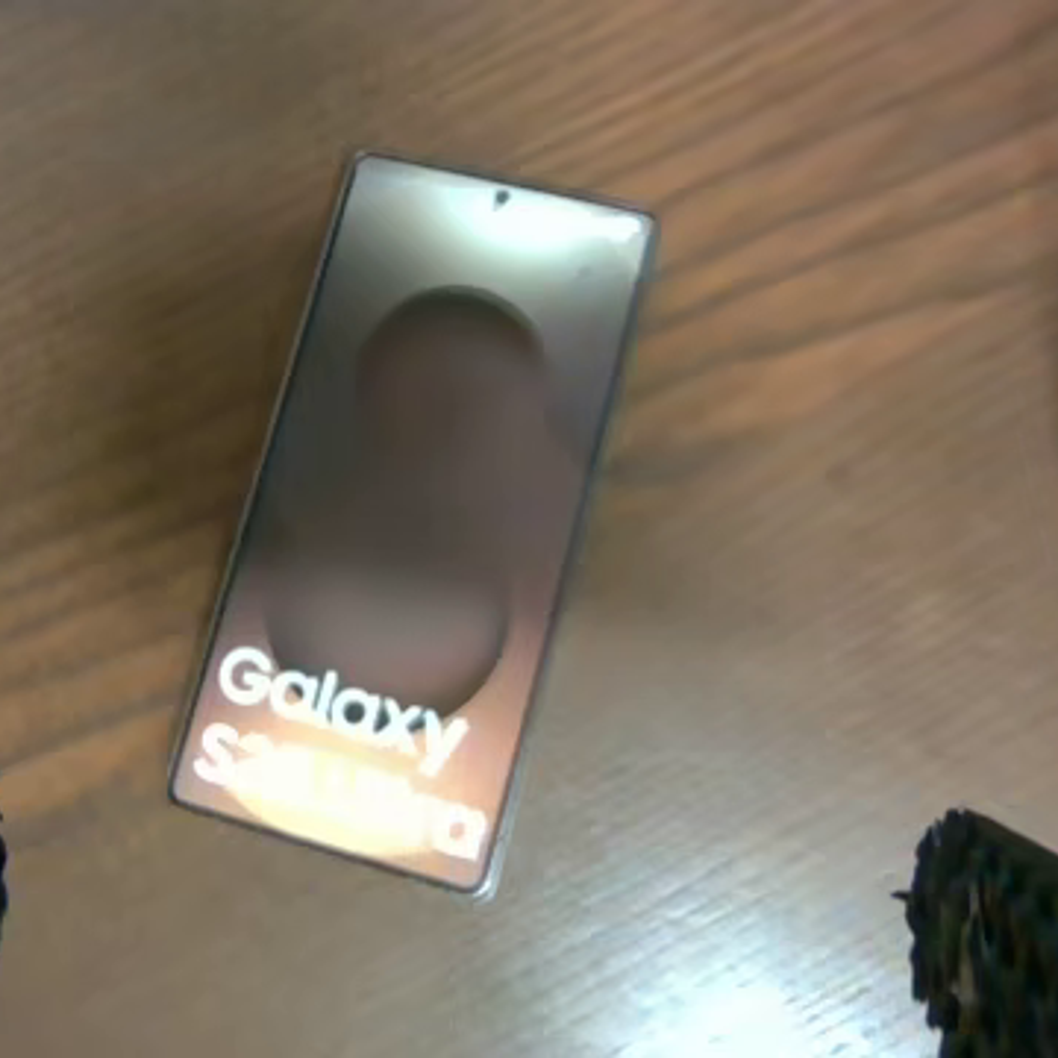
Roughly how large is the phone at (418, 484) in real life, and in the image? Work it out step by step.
True size ~ 16.0 cm
Endpoints: (326, 847), (496, 181)
Apparent size = sqrt((496 - 326)**2 + (847 - 181)**2) = 687 px
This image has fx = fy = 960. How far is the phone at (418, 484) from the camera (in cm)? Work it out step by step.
Distance from the camera = focal length * true size / apparent size = 960 * 16.0 / 687 = 22.4 cm
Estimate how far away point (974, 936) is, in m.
0.087
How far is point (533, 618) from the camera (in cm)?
21.8
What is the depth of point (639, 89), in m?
0.241
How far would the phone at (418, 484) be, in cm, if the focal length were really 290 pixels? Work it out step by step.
Distance from the camera = focal length * true size / apparent size = 290 * 16.0 / 687 = 6.8 cm
